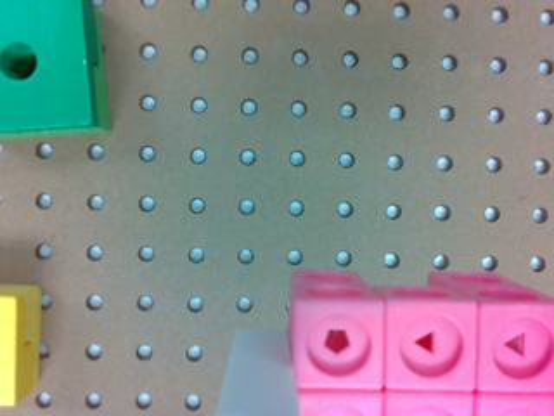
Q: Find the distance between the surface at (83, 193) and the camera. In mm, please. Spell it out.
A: Two hundred sixty-nine millimetres
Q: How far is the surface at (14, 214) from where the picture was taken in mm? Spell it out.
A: Two hundred sixty-eight millimetres
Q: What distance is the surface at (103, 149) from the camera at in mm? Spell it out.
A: Two hundred sixty-eight millimetres
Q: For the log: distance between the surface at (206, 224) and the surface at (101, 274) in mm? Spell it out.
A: Fifty-nine millimetres
